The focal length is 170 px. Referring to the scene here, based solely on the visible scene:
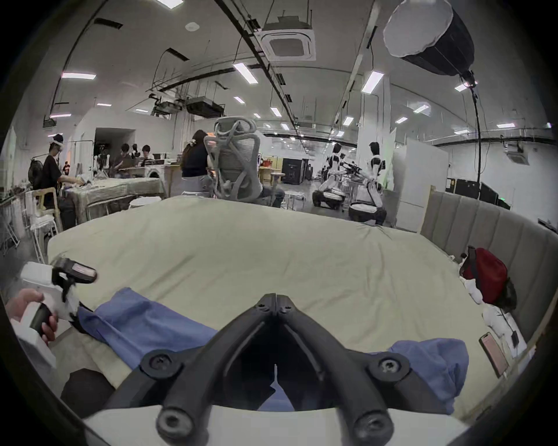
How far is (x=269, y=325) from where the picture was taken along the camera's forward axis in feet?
0.247

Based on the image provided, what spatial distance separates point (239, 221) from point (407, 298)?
2.442 feet

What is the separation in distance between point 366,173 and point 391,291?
8.843 feet

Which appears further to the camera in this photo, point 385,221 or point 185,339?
point 385,221

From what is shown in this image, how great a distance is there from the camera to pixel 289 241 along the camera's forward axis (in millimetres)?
645

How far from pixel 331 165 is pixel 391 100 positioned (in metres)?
4.855

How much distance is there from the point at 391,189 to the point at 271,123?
21.014 feet

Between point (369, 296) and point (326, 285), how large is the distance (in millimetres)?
120

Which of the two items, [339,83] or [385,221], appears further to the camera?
[339,83]

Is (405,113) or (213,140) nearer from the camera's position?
(213,140)

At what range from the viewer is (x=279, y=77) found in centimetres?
496.4

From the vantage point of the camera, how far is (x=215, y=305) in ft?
0.959

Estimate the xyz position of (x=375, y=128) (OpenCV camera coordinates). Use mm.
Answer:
(3390, -3317, 4531)

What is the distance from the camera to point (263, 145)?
6.960 metres

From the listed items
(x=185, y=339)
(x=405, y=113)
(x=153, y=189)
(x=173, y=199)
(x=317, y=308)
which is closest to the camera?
(x=185, y=339)

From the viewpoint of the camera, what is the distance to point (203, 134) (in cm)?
159.0

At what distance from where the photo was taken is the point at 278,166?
23.152ft

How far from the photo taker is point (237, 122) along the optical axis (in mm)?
1037

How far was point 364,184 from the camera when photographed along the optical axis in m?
2.883

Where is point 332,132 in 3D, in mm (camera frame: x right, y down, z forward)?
(2502, -4282, 6812)

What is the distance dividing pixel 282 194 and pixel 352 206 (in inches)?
63.56

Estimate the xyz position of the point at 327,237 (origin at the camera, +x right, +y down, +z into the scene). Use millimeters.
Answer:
(217, 65, 719)

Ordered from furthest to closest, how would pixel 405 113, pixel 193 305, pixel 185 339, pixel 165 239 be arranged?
pixel 405 113 > pixel 165 239 > pixel 193 305 > pixel 185 339
